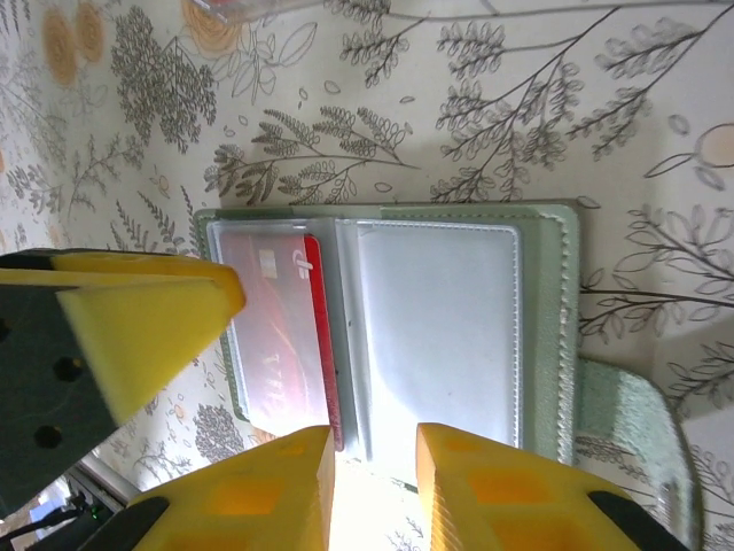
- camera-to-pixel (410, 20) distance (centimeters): 12.4
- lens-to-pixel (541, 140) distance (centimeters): 11.2
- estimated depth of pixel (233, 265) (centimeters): 18.0
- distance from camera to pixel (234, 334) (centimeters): 19.5
